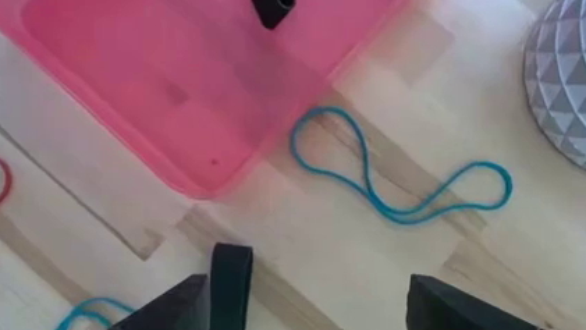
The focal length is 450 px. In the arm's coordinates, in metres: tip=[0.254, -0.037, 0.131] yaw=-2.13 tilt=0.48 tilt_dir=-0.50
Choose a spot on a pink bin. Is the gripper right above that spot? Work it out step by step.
Pink bin: pixel (198, 82)
Going straight down, the gripper lands at: (301, 285)
Gap right in the image ~ -0.059 m
Gap up in the image ~ 0.117 m
Image right, in the arm's axes = (cos(yaw), sin(yaw)) = (cos(-2.13), sin(-2.13)) = (-0.531, -0.848)
Image up, in the arm's axes = (-sin(yaw), cos(yaw)) = (0.848, -0.531)
Move = gap right * image right + gap up * image up = -0.059 * (-0.531, -0.848) + 0.117 * (0.848, -0.531) = (0.131, -0.012) m
New position = tip + move = (0.254, -0.037) + (0.131, -0.012) = (0.385, -0.049) m
Distance to move = sqrt(0.131**2 + (-0.012)**2) = 0.132 m
Lined up (within 0.02 m)? 0.132 >= 0.02, so no
